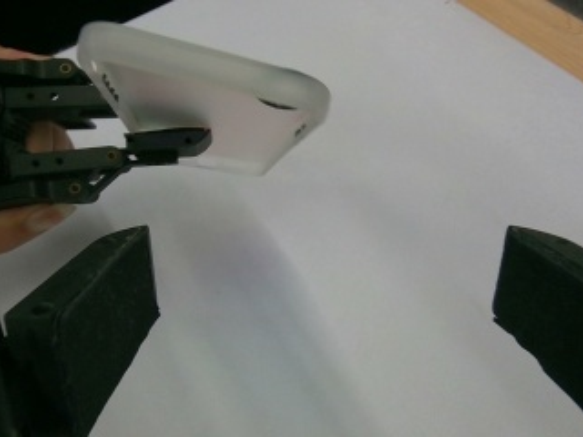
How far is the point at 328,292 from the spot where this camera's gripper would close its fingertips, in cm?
17.4

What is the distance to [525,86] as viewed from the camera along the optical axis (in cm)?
35.1

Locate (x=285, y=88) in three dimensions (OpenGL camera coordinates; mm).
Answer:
(-2, 37, -113)

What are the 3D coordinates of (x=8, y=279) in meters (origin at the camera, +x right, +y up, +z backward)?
(-0.216, -0.047, -0.298)

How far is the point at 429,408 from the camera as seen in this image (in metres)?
0.241

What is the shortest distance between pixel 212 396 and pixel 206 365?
2.0 cm

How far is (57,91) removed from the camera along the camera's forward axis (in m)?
0.186

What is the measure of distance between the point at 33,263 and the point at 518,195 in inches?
14.81

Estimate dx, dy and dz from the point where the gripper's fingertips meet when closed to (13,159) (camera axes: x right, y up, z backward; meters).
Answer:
(-0.135, 0.033, -0.066)

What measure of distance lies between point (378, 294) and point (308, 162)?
12.2 cm

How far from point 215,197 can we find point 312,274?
0.102 metres

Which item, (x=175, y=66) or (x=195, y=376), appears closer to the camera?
(x=175, y=66)

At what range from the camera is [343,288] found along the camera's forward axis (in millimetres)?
279

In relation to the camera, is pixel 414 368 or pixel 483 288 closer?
pixel 414 368

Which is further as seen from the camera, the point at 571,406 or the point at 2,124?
the point at 571,406

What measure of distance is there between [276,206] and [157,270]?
0.102m

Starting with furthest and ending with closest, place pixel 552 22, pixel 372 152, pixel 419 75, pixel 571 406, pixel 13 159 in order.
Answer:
pixel 552 22 > pixel 419 75 > pixel 372 152 > pixel 571 406 > pixel 13 159

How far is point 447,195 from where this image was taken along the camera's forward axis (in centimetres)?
30.7

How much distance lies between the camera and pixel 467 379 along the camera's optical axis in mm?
247

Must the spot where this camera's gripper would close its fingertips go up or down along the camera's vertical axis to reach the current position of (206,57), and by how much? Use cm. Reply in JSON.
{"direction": "up", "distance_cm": 5.1}

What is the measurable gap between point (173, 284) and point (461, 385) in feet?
0.671

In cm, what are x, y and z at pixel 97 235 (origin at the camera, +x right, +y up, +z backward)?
(-15.4, -1.4, -31.2)

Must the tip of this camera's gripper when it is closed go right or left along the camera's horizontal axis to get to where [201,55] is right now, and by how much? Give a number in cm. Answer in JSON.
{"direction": "left", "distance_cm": 3.3}

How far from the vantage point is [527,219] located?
293 millimetres

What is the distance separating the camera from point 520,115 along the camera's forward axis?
337 millimetres

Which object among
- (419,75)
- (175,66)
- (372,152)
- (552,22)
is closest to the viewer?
(175,66)

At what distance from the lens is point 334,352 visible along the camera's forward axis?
0.852 ft
